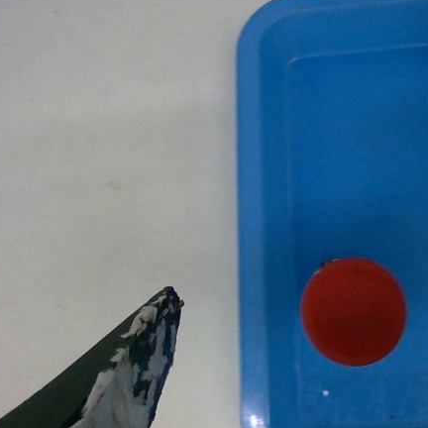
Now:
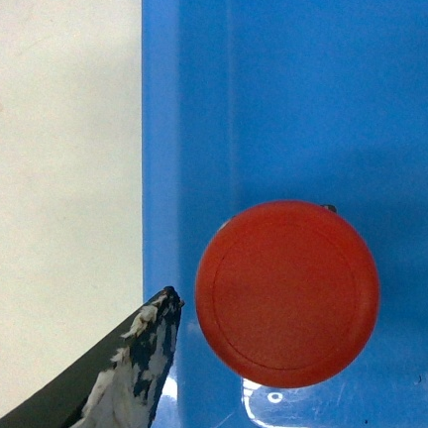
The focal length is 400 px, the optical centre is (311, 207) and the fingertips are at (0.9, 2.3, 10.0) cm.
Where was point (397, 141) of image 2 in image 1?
[409, 211]
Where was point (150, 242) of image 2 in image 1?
[244, 285]
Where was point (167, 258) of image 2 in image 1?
[255, 296]
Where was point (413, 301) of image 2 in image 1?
[423, 327]
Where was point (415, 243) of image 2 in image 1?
[424, 285]
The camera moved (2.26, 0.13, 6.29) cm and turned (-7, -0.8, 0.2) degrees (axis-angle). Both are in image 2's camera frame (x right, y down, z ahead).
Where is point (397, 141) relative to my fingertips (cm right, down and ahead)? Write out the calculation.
Match in image 1: (409, 211)
Lens distortion: small
Corrected for the turn = (409, 211) rotated by (7, 0.8, -0.2) degrees = (416, 162)
Shift in y = 162 − 141 = 21 px
Pixels from centre = 162 − 207 = -45 px
Depth = (focal length × move down − pixels from centre × move ahead) ÷ shift = (400 × 0.13 − (-45) × 6.29) ÷ 21 = (52 − (-283.05)) ÷ 21 = 335.05 ÷ 21 = 16.0 cm
Right of the camera = (x − centre x) × depth ÷ focal length = (397 − 311) × 16.0 ÷ 400 = 3.4 cm
Down from the camera = (y − centre y) × depth ÷ focal length = (141 − 207) × 16.0 ÷ 400 = -2.6 cm
From the fingertips = (right, down, depth) − fingertips = (3.4, -2.6, 16.0) − (0.9, 2.3, 10.0) = (2.5, -4.9, 6.0) cm
Between the fingers? no
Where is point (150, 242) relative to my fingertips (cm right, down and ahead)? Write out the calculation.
Match in image 1: (244, 285)
Lens distortion: small
Corrected for the turn = (244, 285) rotated by (7, 0.8, -0.2) degrees = (251, 235)
Shift in x = 251 − 150 = 101 px
Pixels from centre = 251 − 311 = -60 px
Depth = (focal length × move right − pixels from centre × move ahead) ÷ shift = (400 × 2.26 − (-60) × 6.29) ÷ 101 = (904 − (-377.4)) ÷ 101 = 1281.4 ÷ 101 = 12.7 cm
Right of the camera = (x − centre x) × depth ÷ focal length = (150 − 311) × 12.7 ÷ 400 = -5.1 cm
Down from the camera = (y − centre y) × depth ÷ focal length = (242 − 207) × 12.7 ÷ 400 = 1.1 cm
From the fingertips = (right, down, depth) − fingertips = (-5.1, 1.1, 12.7) − (0.9, 2.3, 10.0) = (-6.0, -1.2, 2.7) cm
Between the fingers? no
